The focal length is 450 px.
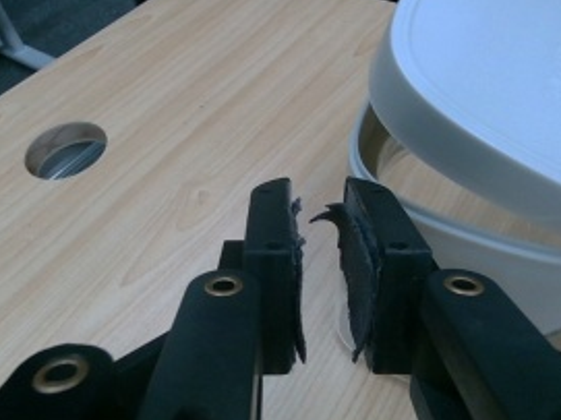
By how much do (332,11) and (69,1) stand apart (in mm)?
1725

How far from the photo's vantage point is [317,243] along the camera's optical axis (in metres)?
0.22

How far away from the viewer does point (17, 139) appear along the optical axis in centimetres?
28.7

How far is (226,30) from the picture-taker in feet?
1.16

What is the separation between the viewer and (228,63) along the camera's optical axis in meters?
0.33

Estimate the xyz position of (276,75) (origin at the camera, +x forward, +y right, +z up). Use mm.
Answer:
(313, -3, 93)

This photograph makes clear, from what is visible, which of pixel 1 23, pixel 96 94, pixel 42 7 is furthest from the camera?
pixel 42 7

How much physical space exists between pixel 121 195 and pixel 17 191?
0.06m

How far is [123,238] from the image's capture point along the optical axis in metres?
0.23

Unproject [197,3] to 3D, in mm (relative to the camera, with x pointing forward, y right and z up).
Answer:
(382, -69, 173)

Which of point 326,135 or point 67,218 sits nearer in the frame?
point 67,218

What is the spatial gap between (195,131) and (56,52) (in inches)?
58.08

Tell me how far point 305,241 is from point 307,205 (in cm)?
2.3

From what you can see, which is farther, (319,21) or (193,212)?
(319,21)

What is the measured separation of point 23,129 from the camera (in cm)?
29.4

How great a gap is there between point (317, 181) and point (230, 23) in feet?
0.59

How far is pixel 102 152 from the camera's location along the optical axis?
279 mm

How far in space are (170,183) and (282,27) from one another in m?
0.17

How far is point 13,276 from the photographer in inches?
8.76

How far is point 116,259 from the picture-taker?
0.738 ft

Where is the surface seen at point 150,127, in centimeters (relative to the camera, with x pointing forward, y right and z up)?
(28.7, -8.3, 5.2)

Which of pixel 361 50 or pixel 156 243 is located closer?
pixel 156 243

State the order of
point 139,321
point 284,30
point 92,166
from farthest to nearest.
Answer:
1. point 284,30
2. point 92,166
3. point 139,321
